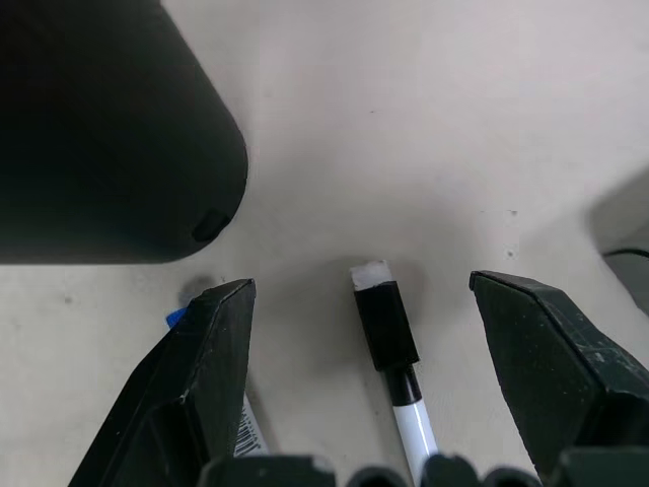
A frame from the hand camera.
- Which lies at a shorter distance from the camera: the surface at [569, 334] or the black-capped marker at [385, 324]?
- The surface at [569, 334]
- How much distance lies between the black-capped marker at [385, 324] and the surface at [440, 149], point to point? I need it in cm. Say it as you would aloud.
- Six centimetres
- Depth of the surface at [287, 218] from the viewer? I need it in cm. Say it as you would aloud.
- Fourteen centimetres
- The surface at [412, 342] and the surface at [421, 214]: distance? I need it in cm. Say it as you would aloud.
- Four centimetres
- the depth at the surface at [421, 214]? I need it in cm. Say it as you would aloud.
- Fourteen centimetres
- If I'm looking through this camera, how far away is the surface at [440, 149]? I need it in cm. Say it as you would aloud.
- Fourteen centimetres
